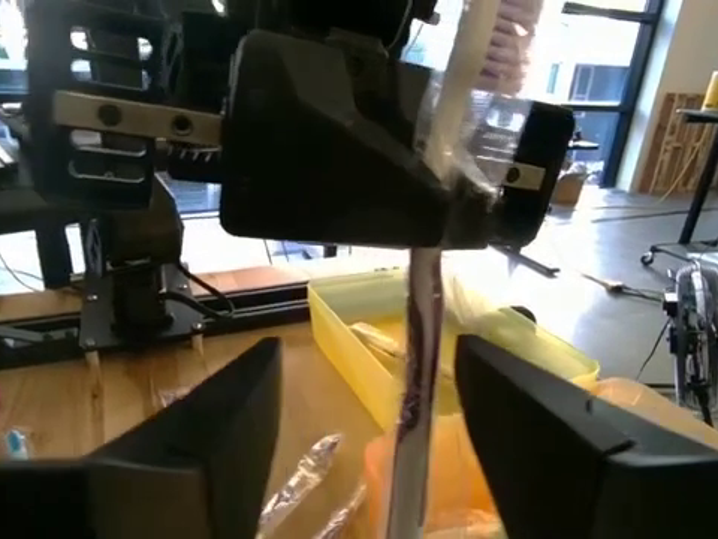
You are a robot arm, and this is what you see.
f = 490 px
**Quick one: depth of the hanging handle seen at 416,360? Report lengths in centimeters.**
11.2 cm

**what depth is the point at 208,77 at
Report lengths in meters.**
0.148 m

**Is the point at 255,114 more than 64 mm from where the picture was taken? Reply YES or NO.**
YES

